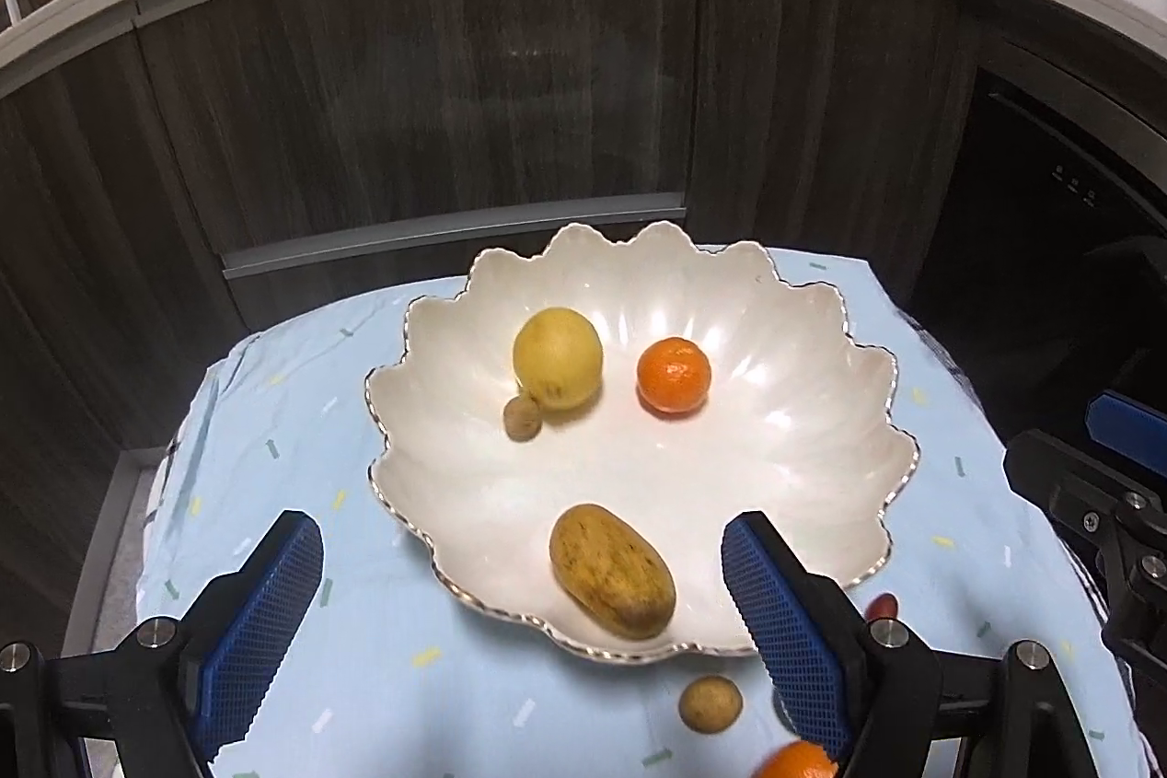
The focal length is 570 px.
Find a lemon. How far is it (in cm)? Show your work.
Position in the image: (556, 351)
Endpoints: (557, 307), (557, 410)
Span in the image = 410 - 307 = 103 px
True span: about 5.9 cm
Distance = focal length * true span / span in the image = 570 * 5.9 / 103 = 32.7 cm
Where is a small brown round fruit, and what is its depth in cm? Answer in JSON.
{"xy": [710, 708], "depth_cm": 19.8}
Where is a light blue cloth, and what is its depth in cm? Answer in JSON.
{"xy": [418, 754], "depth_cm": 20.7}
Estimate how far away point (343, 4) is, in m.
0.45
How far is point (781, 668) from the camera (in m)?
0.08
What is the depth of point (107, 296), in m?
0.63
